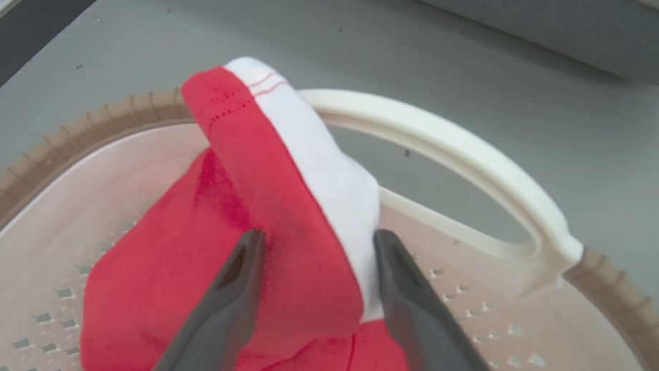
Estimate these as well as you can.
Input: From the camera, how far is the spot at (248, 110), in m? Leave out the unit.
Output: 0.098
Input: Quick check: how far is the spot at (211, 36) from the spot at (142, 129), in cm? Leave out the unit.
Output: 26.4
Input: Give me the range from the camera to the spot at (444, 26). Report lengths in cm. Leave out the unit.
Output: 36.6
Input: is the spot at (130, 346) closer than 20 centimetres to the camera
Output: yes
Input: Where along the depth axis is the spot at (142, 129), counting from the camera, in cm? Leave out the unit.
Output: 12.5
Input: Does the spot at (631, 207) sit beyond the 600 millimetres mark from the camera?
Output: no
